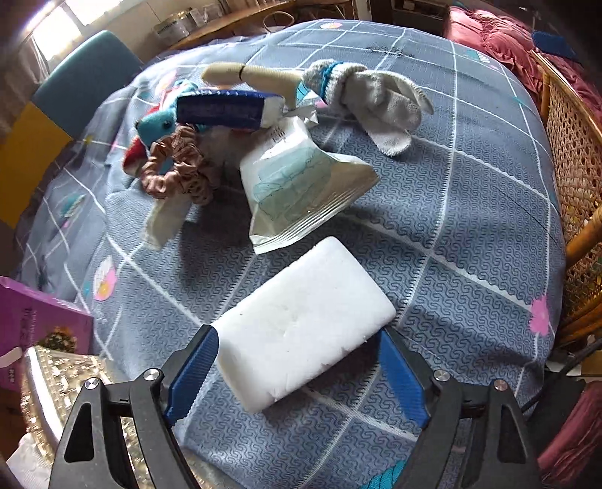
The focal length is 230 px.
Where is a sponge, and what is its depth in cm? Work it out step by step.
Position in the image: (323, 306)
Endpoints: (264, 283), (327, 368)
Span in the image = sqrt((327 - 264)**2 + (368 - 283)**2) = 106 px
Physical span ~ 5.2 cm
Depth = focal length * physical span / span in the image = 230 * 5.2 / 106 = 11.3 cm
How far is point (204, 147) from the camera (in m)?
0.132
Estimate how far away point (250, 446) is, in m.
0.104
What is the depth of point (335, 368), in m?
0.111
